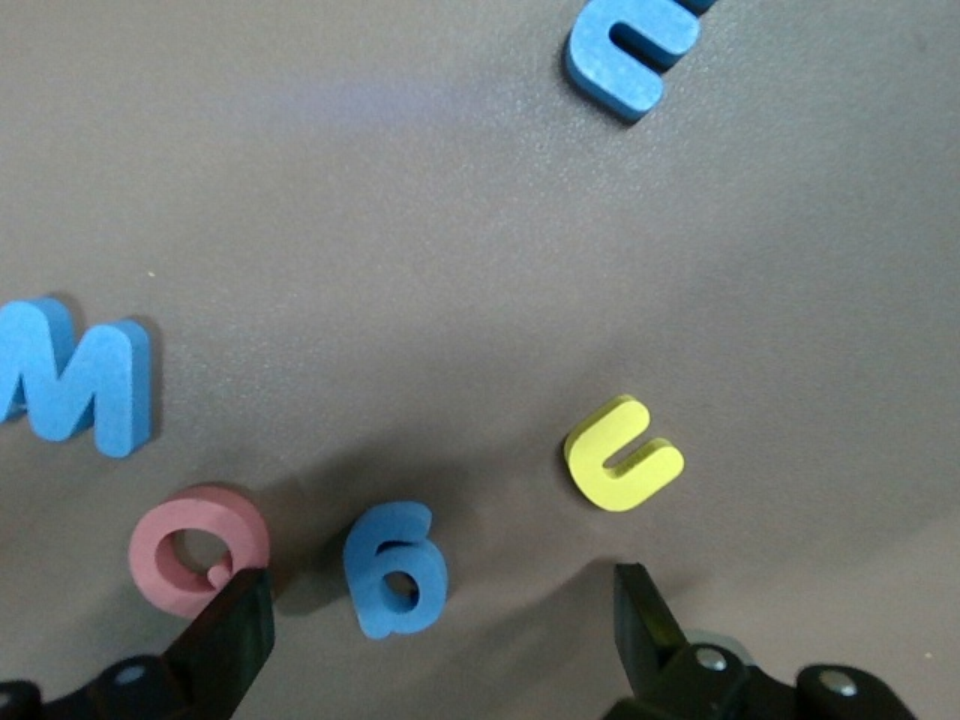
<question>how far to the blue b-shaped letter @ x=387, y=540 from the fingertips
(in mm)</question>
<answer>Around 27 millimeters</answer>
